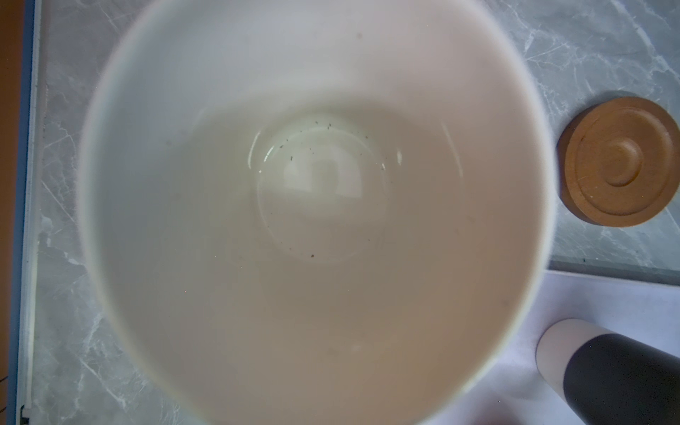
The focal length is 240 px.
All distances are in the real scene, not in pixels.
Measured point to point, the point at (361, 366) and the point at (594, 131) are 282 mm apart.
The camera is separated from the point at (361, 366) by 93 mm.
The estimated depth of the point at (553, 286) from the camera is 227 mm.
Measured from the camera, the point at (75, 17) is 213 mm away.
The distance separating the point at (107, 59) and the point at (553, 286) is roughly 459 mm.
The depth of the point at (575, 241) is 229 mm.
